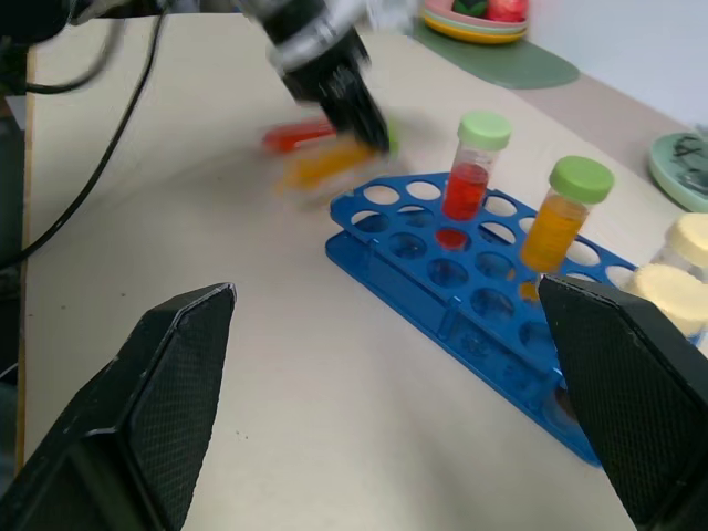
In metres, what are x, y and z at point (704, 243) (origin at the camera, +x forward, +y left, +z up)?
(0.213, -0.176, 0.011)

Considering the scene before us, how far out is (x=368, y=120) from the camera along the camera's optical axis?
317 millimetres

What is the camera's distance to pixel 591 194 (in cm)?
24.2

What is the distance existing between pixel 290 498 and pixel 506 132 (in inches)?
9.69

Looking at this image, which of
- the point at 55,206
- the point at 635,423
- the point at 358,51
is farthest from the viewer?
the point at 55,206

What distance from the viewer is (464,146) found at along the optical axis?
28.8 cm

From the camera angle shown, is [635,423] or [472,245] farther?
[472,245]

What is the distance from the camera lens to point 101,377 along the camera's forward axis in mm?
61

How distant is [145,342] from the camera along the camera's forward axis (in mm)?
67

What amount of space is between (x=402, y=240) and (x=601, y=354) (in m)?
0.234

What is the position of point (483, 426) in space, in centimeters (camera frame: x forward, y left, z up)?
(25.7, -8.0, -9.5)

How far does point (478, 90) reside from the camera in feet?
1.996

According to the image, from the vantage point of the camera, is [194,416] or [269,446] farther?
[269,446]

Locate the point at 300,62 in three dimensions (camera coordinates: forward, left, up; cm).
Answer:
(28.3, 3.1, 13.2)

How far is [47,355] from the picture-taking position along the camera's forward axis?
0.265 metres

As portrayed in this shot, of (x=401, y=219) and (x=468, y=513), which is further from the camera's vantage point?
(x=401, y=219)

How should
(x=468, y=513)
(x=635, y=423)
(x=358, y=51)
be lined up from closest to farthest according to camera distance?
(x=635, y=423) → (x=468, y=513) → (x=358, y=51)

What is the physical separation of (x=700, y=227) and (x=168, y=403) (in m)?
0.262

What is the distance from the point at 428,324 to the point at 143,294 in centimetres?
19.7

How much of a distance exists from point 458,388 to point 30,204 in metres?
0.360

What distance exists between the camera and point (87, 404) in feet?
0.188

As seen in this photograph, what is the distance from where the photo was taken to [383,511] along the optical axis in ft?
0.721

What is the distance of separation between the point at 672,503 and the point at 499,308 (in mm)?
216
